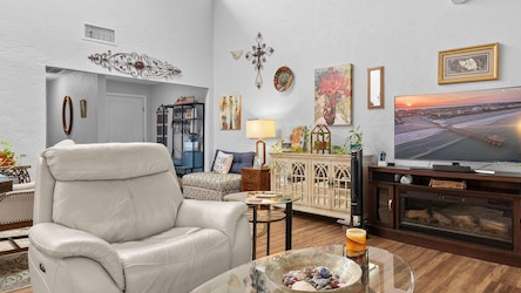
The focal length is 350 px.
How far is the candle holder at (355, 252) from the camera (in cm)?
166.6
